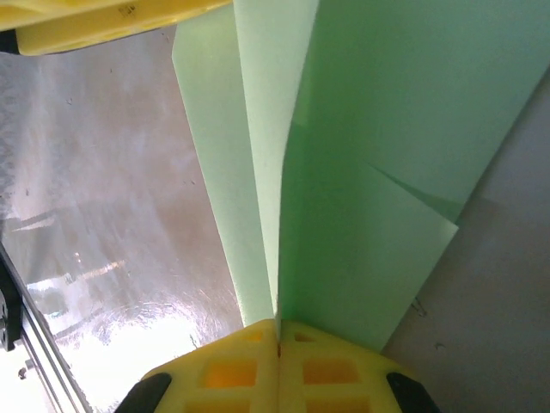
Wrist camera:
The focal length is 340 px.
the green paper at (x=207, y=64) offset from gripper (L/R): 2.1cm to the left.
jaw tips to the green paper at (x=207, y=64) forward along the tool axis: 4.1cm.
the green paper at (x=207, y=64) up/down from approach axis (gripper frame): 6.8cm up.
